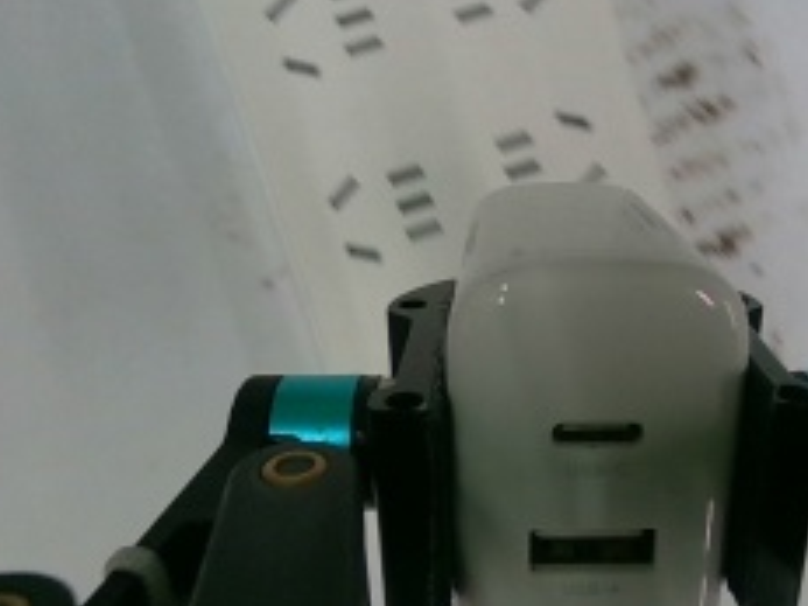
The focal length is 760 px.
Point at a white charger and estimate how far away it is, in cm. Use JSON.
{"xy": [589, 450], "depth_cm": 8.4}
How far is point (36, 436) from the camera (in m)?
0.193
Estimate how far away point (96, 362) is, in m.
0.193
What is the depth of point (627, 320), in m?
0.081
